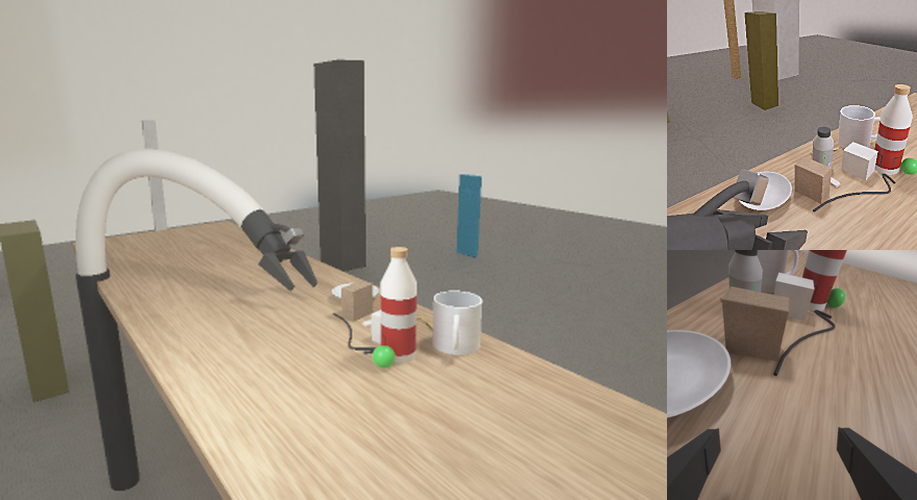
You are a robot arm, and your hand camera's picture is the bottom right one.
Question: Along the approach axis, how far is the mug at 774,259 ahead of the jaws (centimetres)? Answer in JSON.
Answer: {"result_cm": 26.8}

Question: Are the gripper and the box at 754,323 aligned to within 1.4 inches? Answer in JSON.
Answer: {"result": false}

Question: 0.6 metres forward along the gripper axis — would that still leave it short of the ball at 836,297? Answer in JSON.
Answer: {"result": false}

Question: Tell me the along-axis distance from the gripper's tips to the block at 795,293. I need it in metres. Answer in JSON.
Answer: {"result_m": 0.205}

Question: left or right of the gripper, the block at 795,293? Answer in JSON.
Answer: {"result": "right"}

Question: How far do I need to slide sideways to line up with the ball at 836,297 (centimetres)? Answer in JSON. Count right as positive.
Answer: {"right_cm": 12.2}

